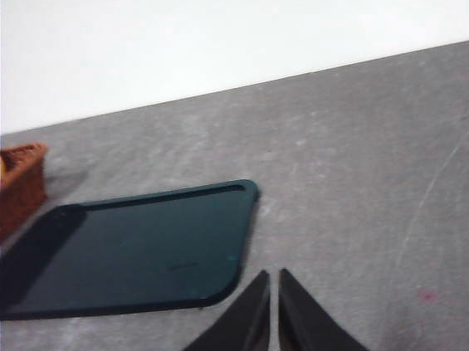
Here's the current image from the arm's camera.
Is 0.27 m more than the distance from the fingertips to the wicker basket located at (22,193)? Return a boolean.
=> False
